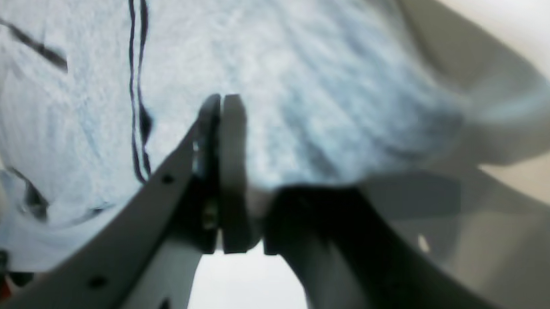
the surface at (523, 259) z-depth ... 11 centimetres
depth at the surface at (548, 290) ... 11 centimetres
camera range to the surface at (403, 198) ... 13 centimetres
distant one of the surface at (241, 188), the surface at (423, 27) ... The surface at (423, 27)
